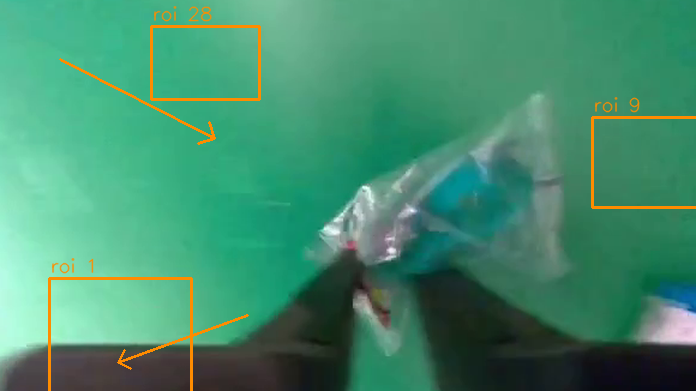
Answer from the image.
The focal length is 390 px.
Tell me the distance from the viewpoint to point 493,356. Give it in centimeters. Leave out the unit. 6
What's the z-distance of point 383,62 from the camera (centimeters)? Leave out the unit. 11
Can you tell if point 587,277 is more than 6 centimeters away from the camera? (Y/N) Y
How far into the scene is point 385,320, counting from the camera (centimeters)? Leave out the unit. 10
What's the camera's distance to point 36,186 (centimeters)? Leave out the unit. 11
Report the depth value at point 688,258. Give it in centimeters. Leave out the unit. 12
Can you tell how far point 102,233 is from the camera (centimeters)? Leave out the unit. 12
